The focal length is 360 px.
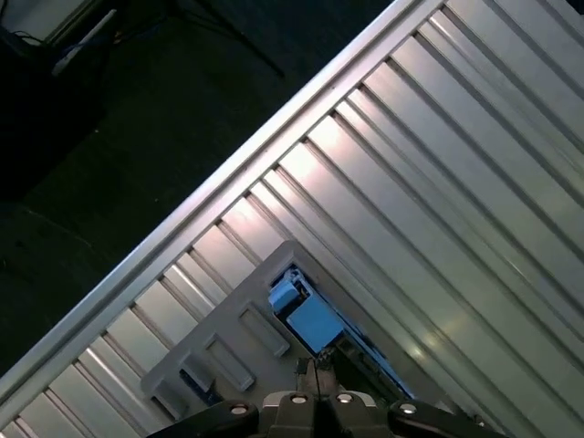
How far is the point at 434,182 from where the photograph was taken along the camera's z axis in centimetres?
36.2

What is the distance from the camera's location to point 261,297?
1.145ft

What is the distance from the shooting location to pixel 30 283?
1.155m

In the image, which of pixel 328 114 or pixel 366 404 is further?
pixel 328 114

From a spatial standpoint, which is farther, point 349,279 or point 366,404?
point 349,279

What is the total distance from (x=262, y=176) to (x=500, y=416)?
338mm

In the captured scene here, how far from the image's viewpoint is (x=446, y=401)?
0.356 metres

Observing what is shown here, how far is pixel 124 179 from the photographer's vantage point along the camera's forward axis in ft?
3.811

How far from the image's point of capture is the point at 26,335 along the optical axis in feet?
3.798

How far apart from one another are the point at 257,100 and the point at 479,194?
944 millimetres

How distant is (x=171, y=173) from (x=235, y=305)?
0.912 m

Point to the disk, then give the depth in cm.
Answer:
(309, 318), 20.1 cm

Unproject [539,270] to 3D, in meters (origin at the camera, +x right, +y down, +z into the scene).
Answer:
(0.251, 0.048, 0.361)

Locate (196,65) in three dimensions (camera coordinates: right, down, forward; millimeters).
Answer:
(-314, -519, 1180)

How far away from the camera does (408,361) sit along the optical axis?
0.354m

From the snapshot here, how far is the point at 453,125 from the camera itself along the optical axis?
364mm

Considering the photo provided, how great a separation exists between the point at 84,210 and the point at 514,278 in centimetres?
120.3

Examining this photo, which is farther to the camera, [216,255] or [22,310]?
[22,310]
